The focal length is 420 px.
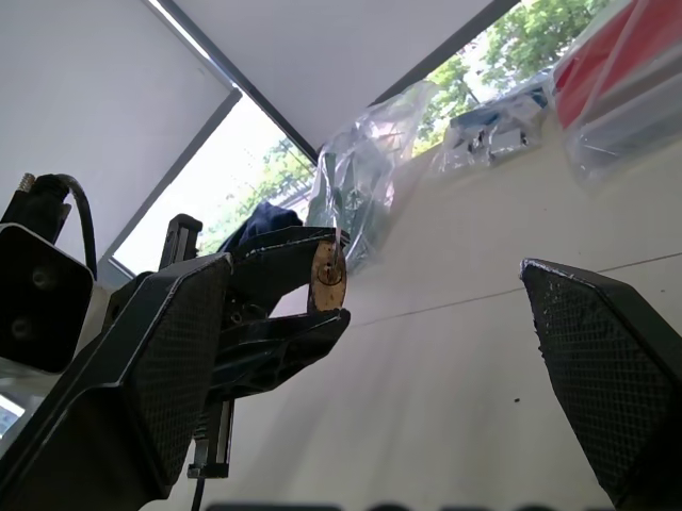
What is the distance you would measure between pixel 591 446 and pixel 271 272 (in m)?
0.115

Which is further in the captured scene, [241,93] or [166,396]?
[241,93]

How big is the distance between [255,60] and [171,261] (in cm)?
78.2

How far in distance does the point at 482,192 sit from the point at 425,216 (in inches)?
3.35

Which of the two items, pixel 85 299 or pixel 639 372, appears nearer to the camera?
pixel 639 372

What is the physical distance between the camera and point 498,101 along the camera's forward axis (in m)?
0.495

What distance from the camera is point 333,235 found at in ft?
0.484

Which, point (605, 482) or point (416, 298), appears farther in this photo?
point (416, 298)

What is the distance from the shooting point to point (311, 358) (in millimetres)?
141

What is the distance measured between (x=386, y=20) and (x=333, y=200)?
0.309 m

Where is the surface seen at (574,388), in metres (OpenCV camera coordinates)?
(0.046, 0.026, 0.080)

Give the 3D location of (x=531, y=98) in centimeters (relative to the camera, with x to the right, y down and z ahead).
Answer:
(21.7, -17.3, 45.9)

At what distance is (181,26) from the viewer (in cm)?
85.8

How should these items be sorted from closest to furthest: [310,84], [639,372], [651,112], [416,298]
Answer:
[639,372], [651,112], [416,298], [310,84]

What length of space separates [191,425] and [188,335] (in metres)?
0.016

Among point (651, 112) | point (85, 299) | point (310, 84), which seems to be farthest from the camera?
point (310, 84)

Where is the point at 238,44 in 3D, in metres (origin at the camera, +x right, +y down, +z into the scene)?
(-0.193, -0.423, 0.835)

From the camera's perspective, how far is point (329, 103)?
32.24 inches

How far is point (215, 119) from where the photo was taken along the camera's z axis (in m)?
1.021

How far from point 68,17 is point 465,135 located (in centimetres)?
90.8

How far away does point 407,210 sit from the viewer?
0.572 m

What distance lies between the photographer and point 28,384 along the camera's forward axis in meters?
0.139

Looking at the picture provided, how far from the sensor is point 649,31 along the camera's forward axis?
0.284 metres
